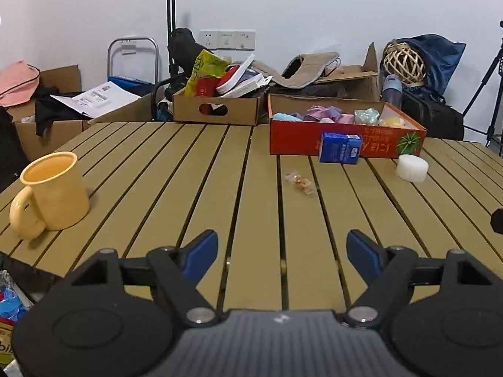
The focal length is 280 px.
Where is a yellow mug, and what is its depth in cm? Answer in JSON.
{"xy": [54, 195], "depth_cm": 25.6}
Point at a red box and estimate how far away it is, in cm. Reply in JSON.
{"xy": [296, 141], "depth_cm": 51.1}
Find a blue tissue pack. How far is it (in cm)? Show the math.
Position in the image: (339, 148)
Edges: (319, 147), (359, 150)
Size in the image = sqrt((359 - 319)^2 + (150 - 147)^2) = 40 px
Real size: about 7.5 cm
Distance from the camera = focal length * real size / size in the image = 280 * 7.5 / 40 = 52.5 cm
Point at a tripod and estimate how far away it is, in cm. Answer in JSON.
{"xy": [502, 82], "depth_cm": 89.3}
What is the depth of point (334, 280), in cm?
25.9
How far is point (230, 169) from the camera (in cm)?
46.2
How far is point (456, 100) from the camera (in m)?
1.221
